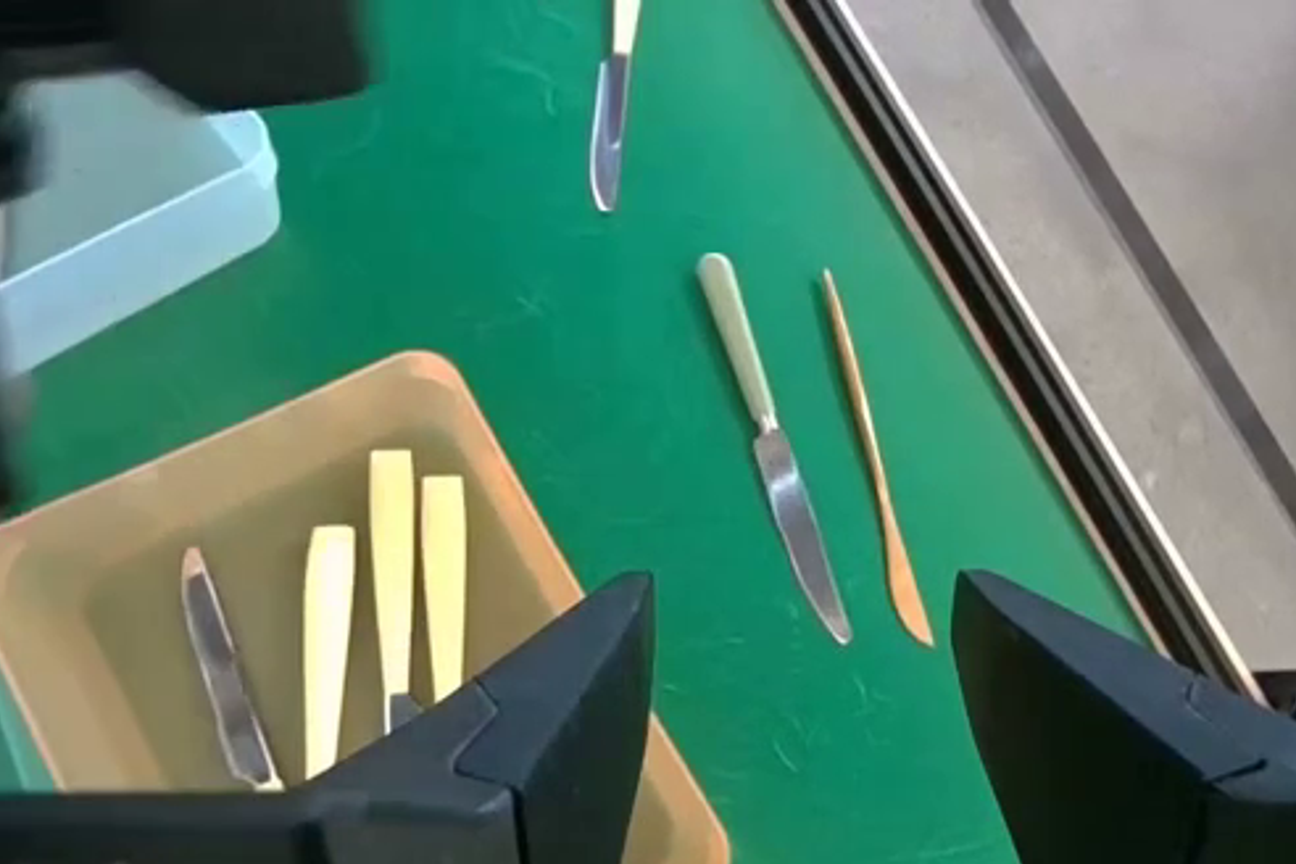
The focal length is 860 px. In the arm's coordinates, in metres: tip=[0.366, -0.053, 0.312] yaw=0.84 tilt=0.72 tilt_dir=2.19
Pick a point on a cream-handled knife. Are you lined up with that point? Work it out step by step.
Cream-handled knife: pixel (773, 449)
Going straight down, the gripper lands at: (648, 732)
Offset right in the picture ≈ 0.060 m
Offset up in the picture ≈ 0.144 m
Picture right, in the arm's axes = (cos(yaw), sin(yaw)) = (cos(0.84), sin(0.84)) = (0.667, 0.745)
Picture up, in the arm's axes = (-sin(yaw), cos(yaw)) = (-0.745, 0.667)
Move = offset right × picture right + offset up × picture up = 0.060 × (0.667, 0.745) + 0.144 × (-0.745, 0.667) = (-0.067, 0.141) m
Goal = tip + move = (0.366, -0.053) + (-0.067, 0.141) = (0.299, 0.088) m
Distance to move = √((-0.067)² + 0.141²) = 0.156 m
Lined up (within 0.02 m)? 0.156 ≥ 0.02, so no
